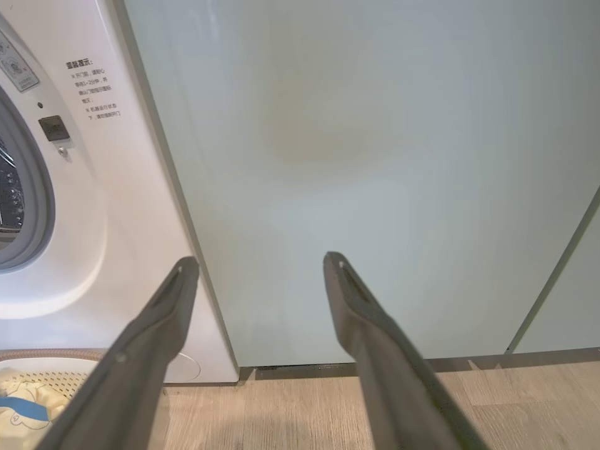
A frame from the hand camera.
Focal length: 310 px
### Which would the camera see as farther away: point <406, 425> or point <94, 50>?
point <94, 50>

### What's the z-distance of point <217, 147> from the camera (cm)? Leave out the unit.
26.8

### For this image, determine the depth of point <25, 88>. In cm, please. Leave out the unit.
23.6

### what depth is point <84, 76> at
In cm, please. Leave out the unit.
22.1

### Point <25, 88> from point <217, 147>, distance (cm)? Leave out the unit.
18.0

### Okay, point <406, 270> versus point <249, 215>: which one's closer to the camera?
point <249, 215>

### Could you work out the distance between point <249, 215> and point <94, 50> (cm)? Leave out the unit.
19.2

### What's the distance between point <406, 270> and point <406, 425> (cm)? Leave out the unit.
33.5

